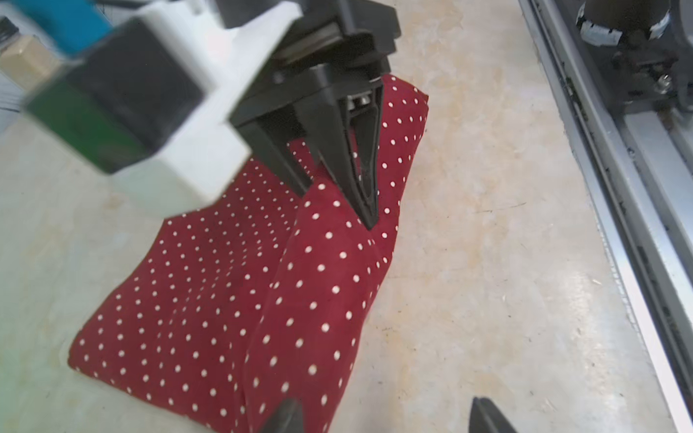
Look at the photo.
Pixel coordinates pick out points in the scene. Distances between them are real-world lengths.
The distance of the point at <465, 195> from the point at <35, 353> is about 34 centimeters.
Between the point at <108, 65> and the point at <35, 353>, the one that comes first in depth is the point at <108, 65>.
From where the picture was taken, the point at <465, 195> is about 24 centimeters away.
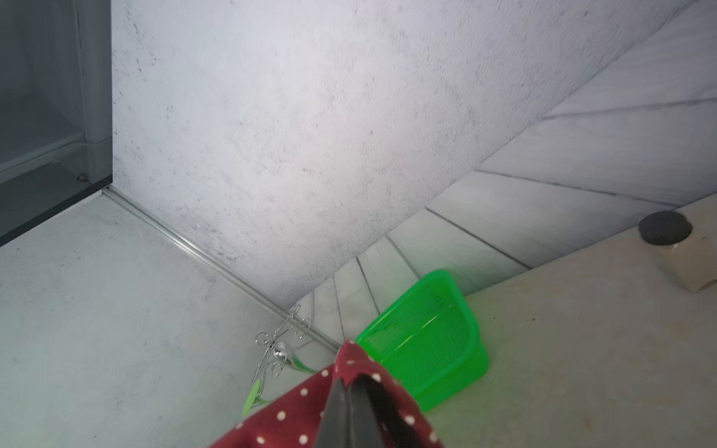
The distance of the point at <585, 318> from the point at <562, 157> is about 25 centimeters.
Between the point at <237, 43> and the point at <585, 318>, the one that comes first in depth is the point at <585, 318>.
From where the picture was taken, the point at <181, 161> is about 72 centimeters away.
